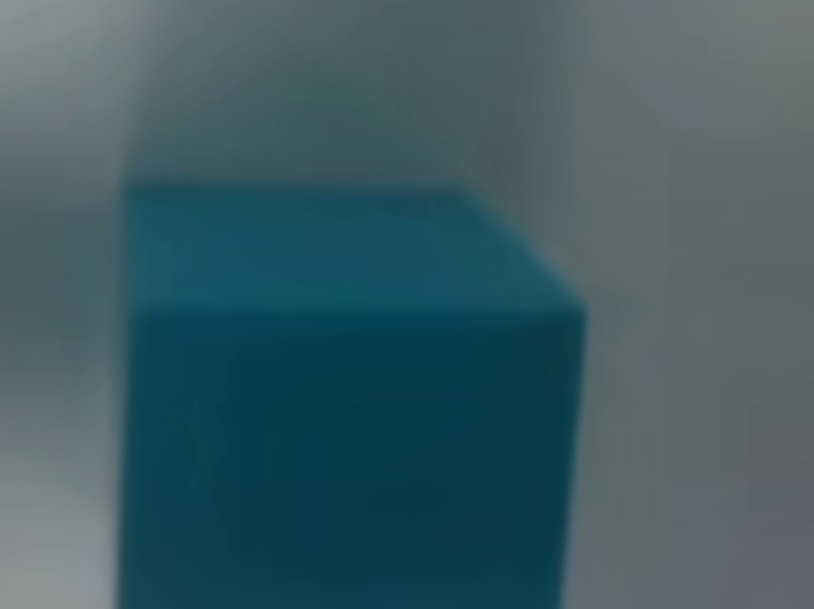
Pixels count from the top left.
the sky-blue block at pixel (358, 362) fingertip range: 12mm.
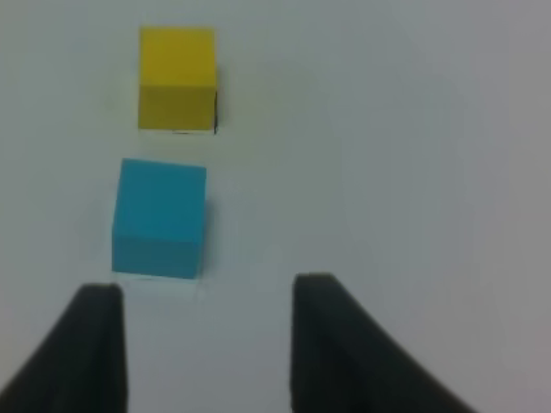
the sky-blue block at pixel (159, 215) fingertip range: 247mm.
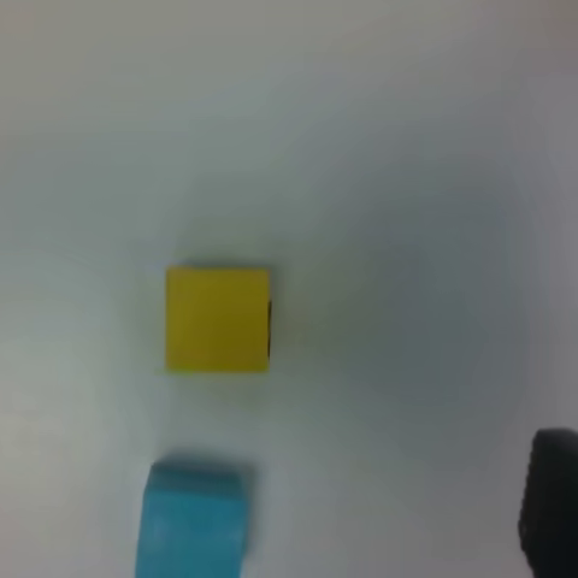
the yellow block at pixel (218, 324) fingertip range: 160mm.
